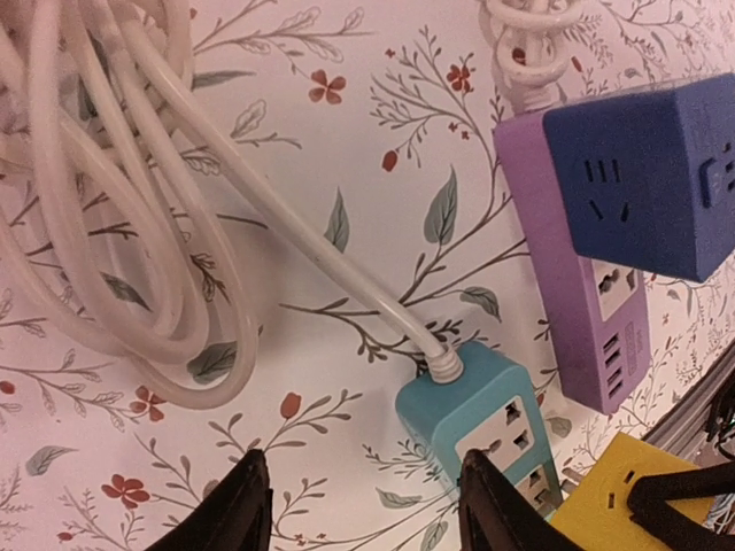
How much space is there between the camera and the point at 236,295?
0.392 feet

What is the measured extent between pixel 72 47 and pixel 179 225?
0.080 m

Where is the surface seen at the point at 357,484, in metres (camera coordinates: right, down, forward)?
(-0.003, 0.097, 0.158)

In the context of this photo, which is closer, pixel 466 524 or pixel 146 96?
pixel 466 524

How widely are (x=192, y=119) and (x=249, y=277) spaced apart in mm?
57

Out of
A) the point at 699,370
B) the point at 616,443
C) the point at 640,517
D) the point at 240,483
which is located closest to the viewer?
the point at 240,483

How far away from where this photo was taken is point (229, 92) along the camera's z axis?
0.120 meters

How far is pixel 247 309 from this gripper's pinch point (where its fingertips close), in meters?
0.062

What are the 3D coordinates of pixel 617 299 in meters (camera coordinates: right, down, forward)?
(0.119, 0.014, 0.157)

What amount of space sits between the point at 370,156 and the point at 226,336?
0.273 feet

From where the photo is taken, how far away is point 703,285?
0.255 metres

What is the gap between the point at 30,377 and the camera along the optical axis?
0.348 ft

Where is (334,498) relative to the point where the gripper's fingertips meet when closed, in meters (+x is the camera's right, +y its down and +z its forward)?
(-0.013, 0.051, 0.063)

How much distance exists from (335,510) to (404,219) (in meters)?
0.133

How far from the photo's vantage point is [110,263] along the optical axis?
0.114m

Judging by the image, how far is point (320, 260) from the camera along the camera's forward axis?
0.136 metres

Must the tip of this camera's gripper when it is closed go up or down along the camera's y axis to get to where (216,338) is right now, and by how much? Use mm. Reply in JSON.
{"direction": "up", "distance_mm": 28}

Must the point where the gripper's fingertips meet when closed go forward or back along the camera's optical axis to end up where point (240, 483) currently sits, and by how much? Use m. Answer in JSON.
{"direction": "back", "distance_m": 0.019}

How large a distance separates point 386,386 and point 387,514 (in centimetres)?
7.4

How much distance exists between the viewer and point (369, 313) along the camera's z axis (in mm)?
149

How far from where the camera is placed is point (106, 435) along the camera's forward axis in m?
0.119

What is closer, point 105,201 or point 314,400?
point 105,201

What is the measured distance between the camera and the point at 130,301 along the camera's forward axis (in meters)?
0.118

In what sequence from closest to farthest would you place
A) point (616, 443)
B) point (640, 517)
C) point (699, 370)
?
point (640, 517), point (616, 443), point (699, 370)

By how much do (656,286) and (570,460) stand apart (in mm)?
133

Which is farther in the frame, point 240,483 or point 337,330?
point 337,330

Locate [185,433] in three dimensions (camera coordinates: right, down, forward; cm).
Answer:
(-6.8, 6.3, 13.0)
